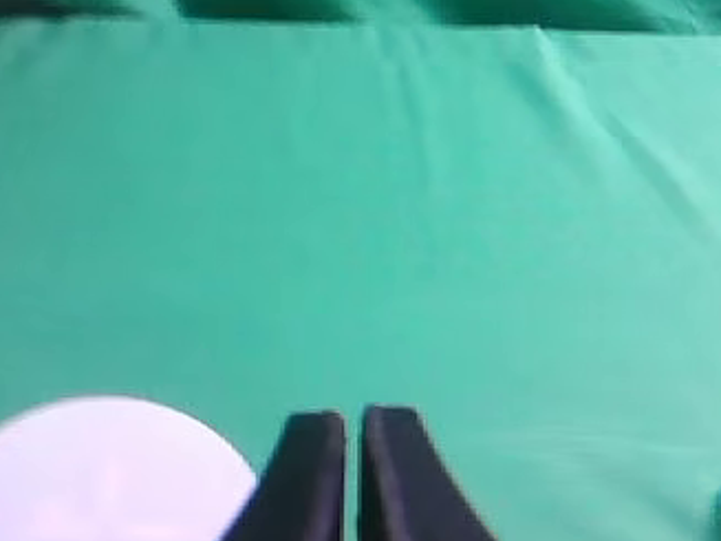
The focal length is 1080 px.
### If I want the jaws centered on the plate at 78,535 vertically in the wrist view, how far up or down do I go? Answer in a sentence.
The gripper-frame vertical offset from the gripper line to the plate at 78,535 comes out to 6.8 inches down.

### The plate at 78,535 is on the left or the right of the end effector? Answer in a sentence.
Measured against the claw, the plate at 78,535 lies left.

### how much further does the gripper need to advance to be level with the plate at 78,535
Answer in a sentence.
Projected onto the approach axis, the distance from the fingertips to the plate at 78,535 comes to 8.4 inches.

